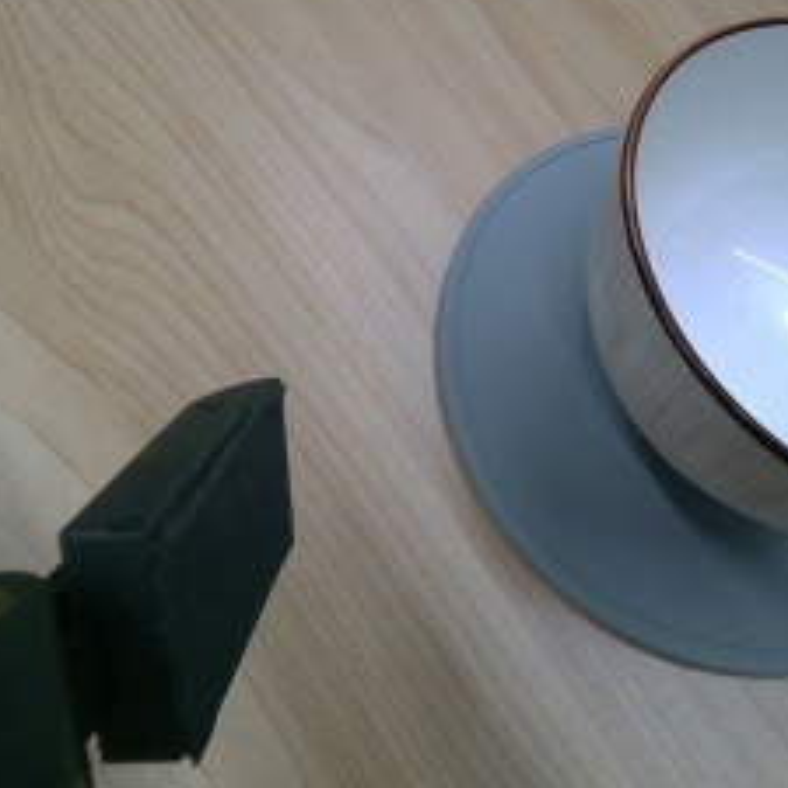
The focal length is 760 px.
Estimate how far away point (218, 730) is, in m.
0.151
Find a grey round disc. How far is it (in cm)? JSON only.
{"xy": [705, 586], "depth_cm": 18.0}
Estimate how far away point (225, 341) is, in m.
0.184
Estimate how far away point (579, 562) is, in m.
0.177
